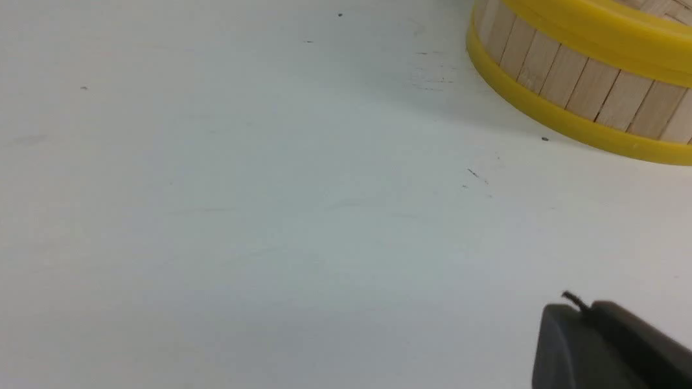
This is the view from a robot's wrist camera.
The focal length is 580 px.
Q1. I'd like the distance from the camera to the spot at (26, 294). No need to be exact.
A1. around 0.23 meters

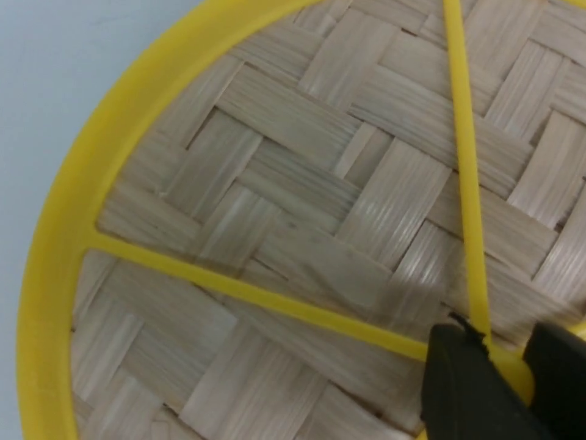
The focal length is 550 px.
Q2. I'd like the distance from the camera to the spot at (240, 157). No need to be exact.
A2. around 0.13 meters

